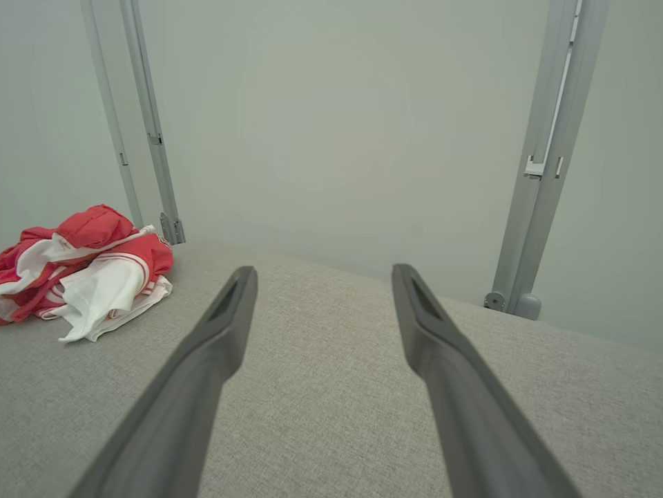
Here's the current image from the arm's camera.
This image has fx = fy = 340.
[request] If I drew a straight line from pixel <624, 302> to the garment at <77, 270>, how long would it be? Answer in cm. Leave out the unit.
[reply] 85.1
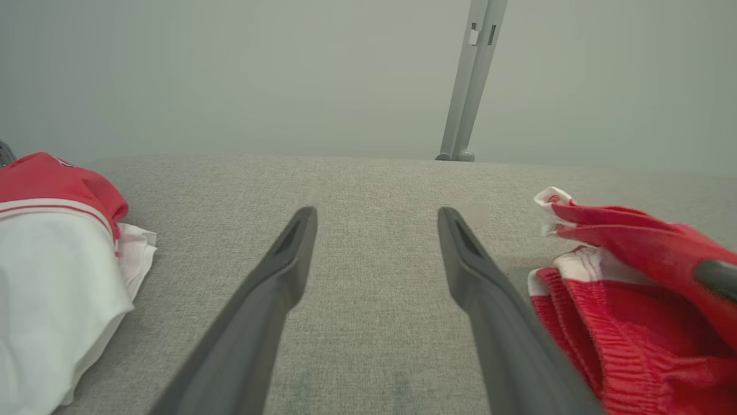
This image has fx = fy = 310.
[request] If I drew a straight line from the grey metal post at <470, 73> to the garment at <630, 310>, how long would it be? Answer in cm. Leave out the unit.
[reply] 55.1
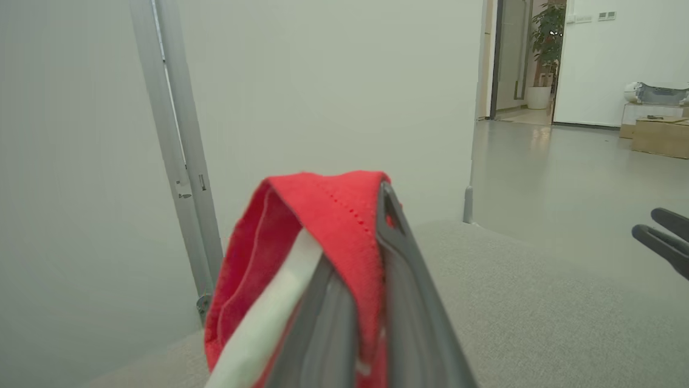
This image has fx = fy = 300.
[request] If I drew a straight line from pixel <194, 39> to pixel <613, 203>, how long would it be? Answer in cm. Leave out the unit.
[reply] 233.2
